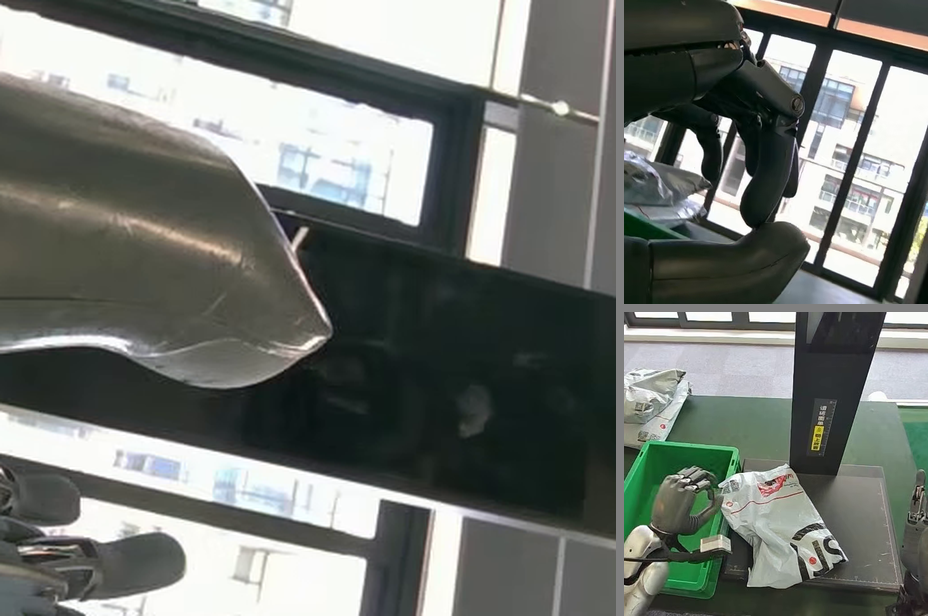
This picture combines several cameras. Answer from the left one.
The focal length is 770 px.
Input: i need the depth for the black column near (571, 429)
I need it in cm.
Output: 46.6 centimetres.
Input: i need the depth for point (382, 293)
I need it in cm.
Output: 45.9 centimetres.
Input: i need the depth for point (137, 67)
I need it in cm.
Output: 312.1 centimetres.
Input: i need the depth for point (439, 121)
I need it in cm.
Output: 337.3 centimetres.
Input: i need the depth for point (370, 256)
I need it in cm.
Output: 46.2 centimetres.
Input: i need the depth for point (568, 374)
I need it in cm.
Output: 47.5 centimetres.
